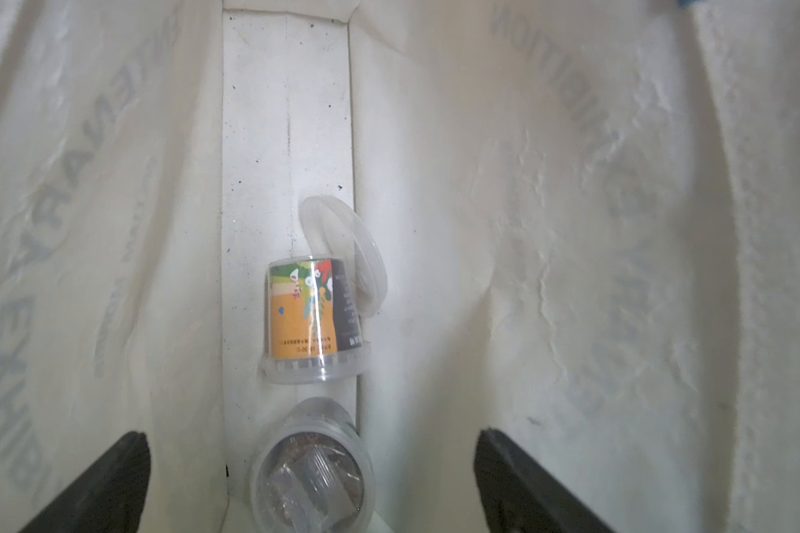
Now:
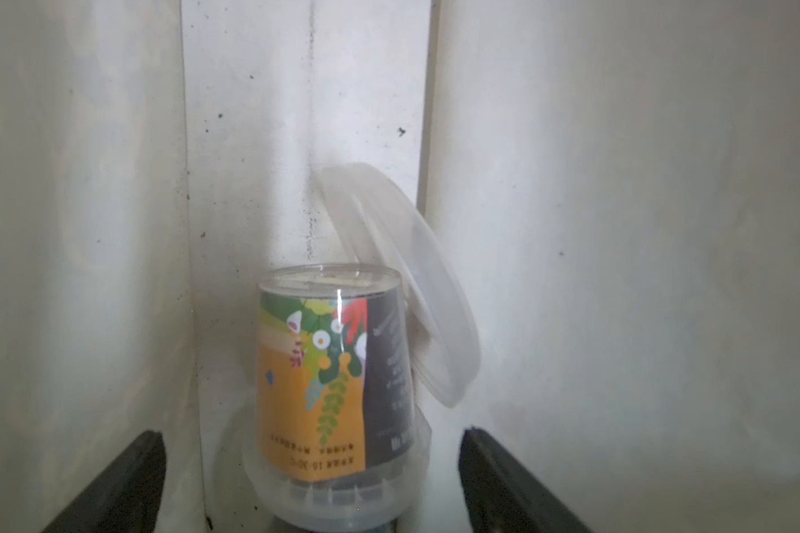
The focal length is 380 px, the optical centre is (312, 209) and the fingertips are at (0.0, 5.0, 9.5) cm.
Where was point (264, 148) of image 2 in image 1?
[264, 199]
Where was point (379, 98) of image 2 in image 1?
[326, 170]
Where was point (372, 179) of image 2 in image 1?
[332, 199]
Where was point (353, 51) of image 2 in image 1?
[311, 147]
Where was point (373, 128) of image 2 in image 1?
[324, 186]
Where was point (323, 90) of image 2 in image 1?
[296, 167]
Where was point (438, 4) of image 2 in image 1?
[353, 123]
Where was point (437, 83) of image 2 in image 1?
[356, 161]
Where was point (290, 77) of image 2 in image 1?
[278, 161]
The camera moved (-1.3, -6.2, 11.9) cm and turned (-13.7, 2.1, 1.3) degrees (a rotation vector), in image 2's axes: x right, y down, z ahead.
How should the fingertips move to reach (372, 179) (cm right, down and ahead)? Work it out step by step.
In image 1: (332, 199)
Lens distortion: small
With the camera's turn undone = (332, 199) rotated by (13.7, -2.1, -1.3) degrees = (317, 105)
Parallax in y = 105 - 179 = -74 px
Pixels from centre = 105 - 209 = -104 px
Depth = (focal length * move down - pixels from centre * move ahead) / parallax = (380 * (-6.2) - (-104) * 11.9) / (-74) = (-2356 - (-1237.6)) / (-74) = -1118.4 / (-74) = 15.1 cm
Right of the camera = (x - centre x) * depth / focal length = (372 - 312) * 15.1 / 380 = 2.4 cm
Down from the camera = (y - centre y) * depth / focal length = (179 - 209) * 15.1 / 380 = -1.2 cm
Offset = (right, down, depth) - fingertips = (2.4, -1.2, 15.1) - (0.0, 5.0, 9.5) = (2.4, -6.2, 5.6) cm
Would closing now pinch that exact spot? no
